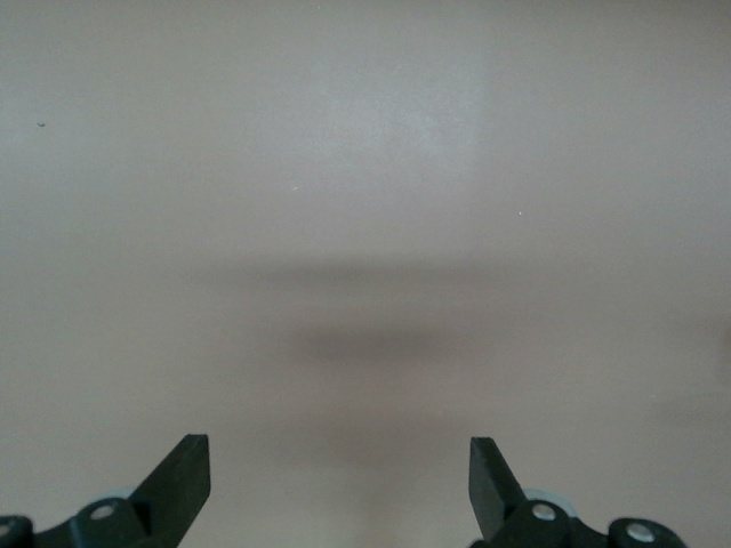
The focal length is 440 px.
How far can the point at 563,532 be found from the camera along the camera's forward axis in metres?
0.097

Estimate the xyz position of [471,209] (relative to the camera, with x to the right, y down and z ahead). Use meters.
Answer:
(0.124, -0.085, 0.539)

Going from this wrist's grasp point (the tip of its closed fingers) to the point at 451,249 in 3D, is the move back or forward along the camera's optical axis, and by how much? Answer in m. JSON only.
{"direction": "forward", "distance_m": 0.385}

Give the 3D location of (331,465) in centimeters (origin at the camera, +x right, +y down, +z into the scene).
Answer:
(-5.2, 26.0, 61.5)

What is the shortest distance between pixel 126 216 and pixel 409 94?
0.379 m

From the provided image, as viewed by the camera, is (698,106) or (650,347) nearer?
(698,106)

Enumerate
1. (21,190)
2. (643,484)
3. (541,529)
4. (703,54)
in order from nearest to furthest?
1. (541,529)
2. (703,54)
3. (21,190)
4. (643,484)

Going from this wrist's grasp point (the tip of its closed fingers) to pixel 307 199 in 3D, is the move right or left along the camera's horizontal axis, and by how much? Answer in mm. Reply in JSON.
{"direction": "left", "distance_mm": 64}

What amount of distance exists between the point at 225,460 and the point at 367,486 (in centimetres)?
20.2

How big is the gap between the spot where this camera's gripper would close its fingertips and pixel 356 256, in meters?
0.400

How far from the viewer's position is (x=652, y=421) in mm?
590

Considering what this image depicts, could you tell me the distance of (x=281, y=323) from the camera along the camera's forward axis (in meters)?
0.575

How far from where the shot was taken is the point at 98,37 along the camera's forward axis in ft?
1.670

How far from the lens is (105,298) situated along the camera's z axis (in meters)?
0.573

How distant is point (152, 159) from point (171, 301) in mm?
180

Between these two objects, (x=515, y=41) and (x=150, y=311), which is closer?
(x=515, y=41)

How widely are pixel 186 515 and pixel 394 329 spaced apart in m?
0.447

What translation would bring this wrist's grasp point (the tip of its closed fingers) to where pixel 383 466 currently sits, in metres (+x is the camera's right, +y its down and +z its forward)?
(0.030, 0.198, 0.449)

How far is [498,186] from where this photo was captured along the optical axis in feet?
1.749

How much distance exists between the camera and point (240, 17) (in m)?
0.501

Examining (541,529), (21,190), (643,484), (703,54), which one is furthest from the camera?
(643,484)

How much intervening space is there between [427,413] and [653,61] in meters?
0.505

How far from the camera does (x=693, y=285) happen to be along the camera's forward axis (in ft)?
1.810

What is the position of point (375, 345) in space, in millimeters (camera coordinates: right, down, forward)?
(8, 86, 577)

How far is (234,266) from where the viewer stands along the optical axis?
56.1cm

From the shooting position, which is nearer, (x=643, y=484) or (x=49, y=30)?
(x=49, y=30)
